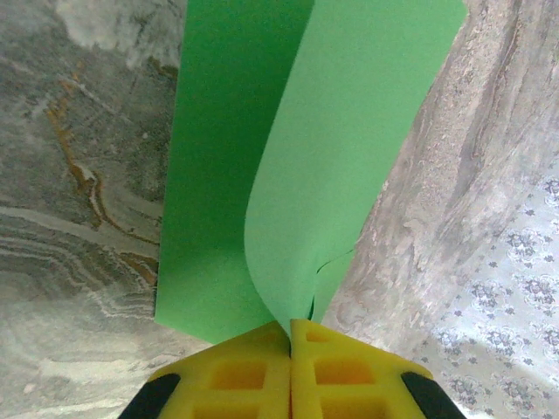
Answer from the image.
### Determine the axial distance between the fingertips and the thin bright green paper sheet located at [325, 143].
~2.6cm

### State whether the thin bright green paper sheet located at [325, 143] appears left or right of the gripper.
right

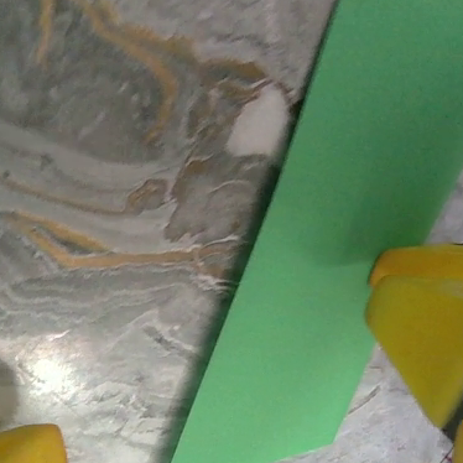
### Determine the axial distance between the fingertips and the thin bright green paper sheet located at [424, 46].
~9.2cm

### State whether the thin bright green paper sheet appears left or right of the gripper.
right

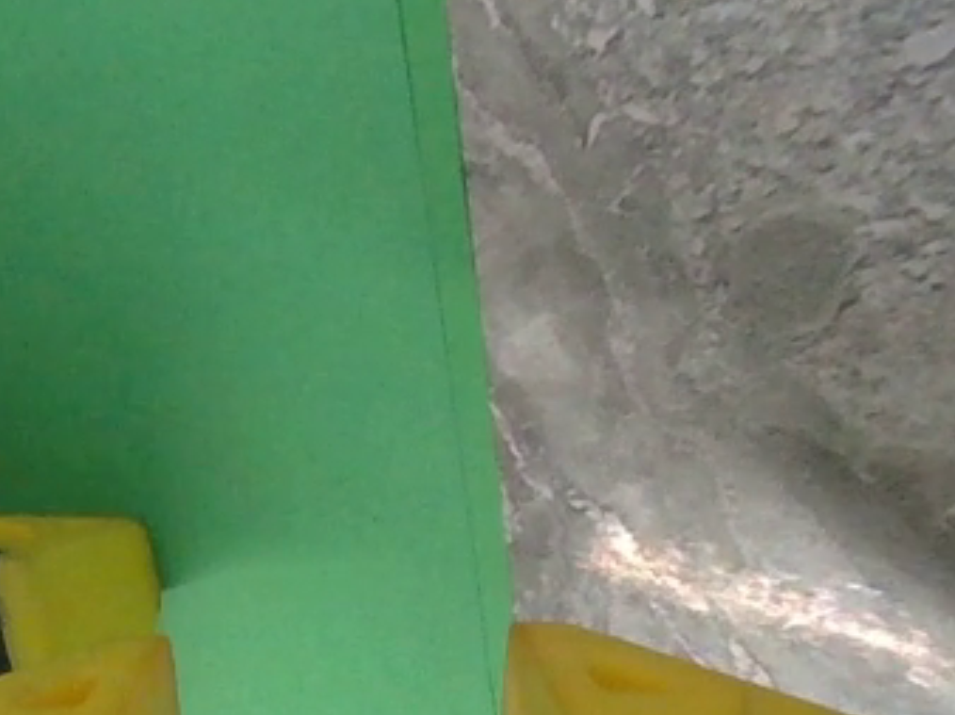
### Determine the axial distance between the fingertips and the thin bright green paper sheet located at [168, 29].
~7.2cm

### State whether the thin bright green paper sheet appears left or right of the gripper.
left

